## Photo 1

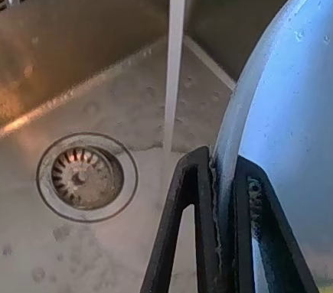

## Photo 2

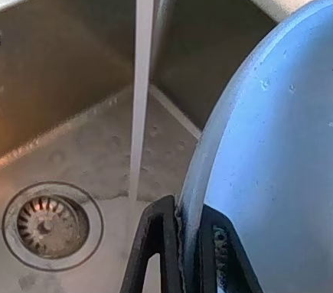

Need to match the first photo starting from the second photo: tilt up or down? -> Down.
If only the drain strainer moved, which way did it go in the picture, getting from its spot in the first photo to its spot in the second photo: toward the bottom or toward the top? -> Toward the bottom.
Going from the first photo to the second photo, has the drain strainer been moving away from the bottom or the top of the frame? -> The top.
